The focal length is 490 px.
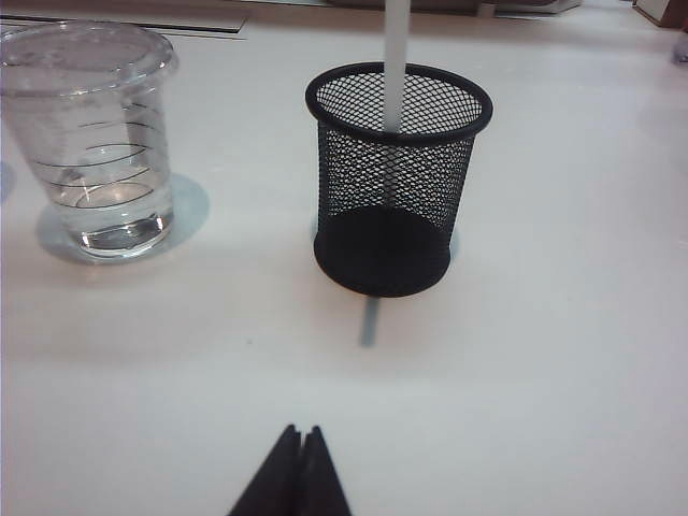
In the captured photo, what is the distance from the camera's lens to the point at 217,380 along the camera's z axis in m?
0.23

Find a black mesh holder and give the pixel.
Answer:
(398, 177)

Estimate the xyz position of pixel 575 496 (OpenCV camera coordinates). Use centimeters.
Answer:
(8.9, 9.5, 19.4)

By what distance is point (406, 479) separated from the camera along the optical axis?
0.20 metres

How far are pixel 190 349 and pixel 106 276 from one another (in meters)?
0.07

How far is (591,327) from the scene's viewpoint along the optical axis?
0.859 feet

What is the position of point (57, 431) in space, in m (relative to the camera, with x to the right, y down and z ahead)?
(-0.121, 0.072, 0.203)

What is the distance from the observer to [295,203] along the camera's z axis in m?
0.33

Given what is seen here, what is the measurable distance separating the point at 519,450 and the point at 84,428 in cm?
18.2

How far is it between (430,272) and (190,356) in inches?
5.23

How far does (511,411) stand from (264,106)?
0.33 metres

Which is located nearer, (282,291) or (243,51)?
(282,291)

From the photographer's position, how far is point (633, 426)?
219 millimetres

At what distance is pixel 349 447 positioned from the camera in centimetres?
20.4

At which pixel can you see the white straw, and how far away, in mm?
(396, 67), 206 mm

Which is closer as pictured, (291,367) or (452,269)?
(291,367)

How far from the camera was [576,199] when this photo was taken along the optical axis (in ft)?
1.16

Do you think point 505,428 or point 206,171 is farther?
point 206,171

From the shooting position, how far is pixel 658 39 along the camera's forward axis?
26.04 inches
